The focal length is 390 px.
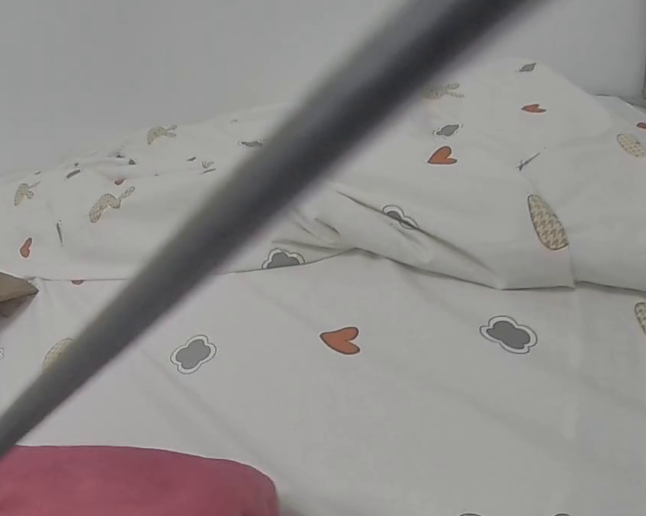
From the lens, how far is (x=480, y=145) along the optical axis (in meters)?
0.549

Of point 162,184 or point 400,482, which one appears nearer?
point 400,482

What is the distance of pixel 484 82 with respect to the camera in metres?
0.746

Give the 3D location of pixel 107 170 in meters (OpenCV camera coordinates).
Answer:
(-0.409, -0.191, 0.719)

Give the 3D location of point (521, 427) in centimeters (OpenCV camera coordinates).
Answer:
(14.0, 10.6, 24.4)

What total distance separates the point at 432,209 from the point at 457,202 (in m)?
0.026

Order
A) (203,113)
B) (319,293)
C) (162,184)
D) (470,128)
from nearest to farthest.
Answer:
1. (319,293)
2. (162,184)
3. (470,128)
4. (203,113)

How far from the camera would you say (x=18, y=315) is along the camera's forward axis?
1.629ft

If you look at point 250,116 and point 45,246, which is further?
point 250,116

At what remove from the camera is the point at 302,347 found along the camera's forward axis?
13.31 inches

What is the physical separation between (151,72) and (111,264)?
0.571 meters

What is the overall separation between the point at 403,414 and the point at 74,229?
57.8 centimetres

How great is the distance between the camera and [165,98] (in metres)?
0.900

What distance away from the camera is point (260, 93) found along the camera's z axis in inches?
35.14

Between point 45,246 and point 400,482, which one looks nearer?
point 400,482

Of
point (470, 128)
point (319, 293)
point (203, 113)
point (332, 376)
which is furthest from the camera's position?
point (203, 113)

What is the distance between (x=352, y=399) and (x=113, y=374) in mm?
242

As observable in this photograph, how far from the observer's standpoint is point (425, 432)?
0.251 meters

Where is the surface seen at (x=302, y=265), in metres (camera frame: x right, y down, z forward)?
(-0.022, 0.008, 0.445)

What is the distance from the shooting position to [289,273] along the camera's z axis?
0.437m

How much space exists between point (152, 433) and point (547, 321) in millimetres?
347

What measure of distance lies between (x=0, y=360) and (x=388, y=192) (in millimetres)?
531

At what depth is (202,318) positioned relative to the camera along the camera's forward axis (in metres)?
0.397
